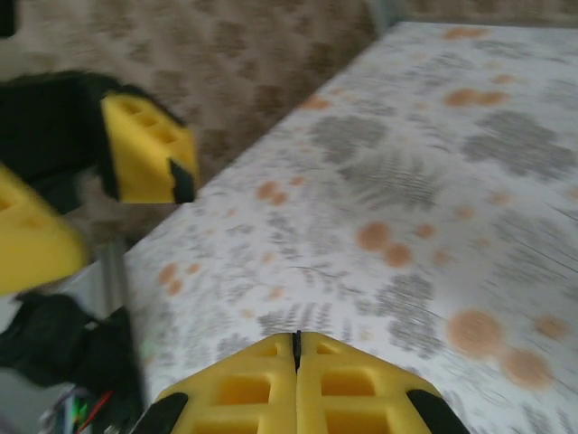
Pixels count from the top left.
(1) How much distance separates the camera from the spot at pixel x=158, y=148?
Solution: 156 mm
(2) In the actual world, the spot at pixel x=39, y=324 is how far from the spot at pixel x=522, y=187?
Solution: 524 mm
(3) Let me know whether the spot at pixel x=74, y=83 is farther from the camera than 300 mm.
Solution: Nope
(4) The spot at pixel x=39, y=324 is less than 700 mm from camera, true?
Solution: Yep
